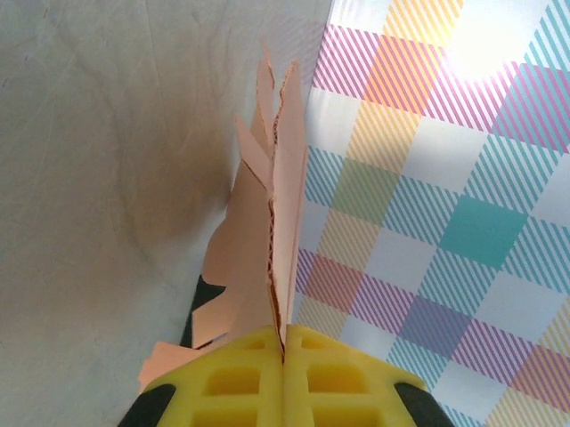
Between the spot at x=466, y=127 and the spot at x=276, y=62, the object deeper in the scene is the spot at x=466, y=127.
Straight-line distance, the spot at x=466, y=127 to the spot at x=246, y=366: 49.3cm.
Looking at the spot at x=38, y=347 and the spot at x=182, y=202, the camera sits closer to the spot at x=38, y=347.
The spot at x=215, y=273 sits 39.2cm from the camera.
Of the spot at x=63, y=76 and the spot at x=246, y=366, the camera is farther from the spot at x=63, y=76.
